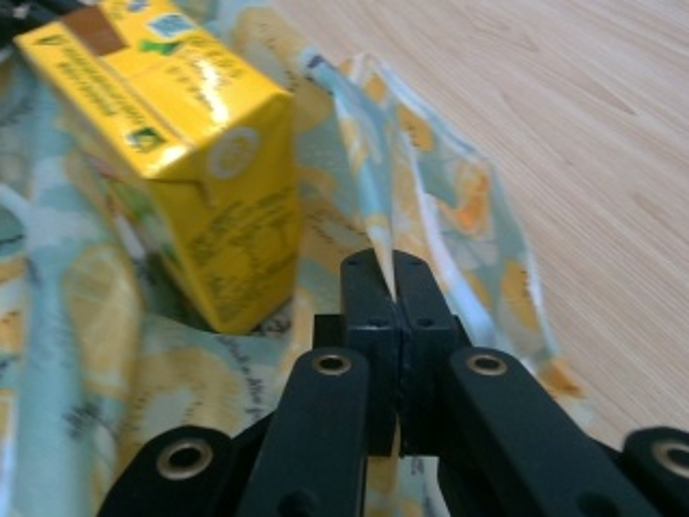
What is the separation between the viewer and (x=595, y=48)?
0.30 metres

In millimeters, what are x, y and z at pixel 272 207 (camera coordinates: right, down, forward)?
(-21, -15, 134)

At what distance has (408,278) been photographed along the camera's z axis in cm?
9.4

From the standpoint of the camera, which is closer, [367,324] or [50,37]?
[367,324]

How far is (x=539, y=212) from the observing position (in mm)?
230

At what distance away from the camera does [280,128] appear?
118mm

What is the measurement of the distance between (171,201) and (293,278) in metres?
0.08

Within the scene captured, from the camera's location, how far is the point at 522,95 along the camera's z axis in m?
0.27

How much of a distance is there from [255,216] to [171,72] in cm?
4.4

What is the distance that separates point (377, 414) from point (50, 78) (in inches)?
4.35

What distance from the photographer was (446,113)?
0.26 meters

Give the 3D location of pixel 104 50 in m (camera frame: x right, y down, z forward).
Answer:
(-0.060, -0.052, 0.116)

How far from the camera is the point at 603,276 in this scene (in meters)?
0.21

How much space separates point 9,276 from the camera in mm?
185

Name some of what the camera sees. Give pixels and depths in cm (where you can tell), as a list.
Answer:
- bag (444, 235)
- carton (197, 151): 10.5 cm

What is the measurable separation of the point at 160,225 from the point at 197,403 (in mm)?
77

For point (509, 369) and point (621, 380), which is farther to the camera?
point (621, 380)

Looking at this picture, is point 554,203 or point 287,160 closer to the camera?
point 287,160
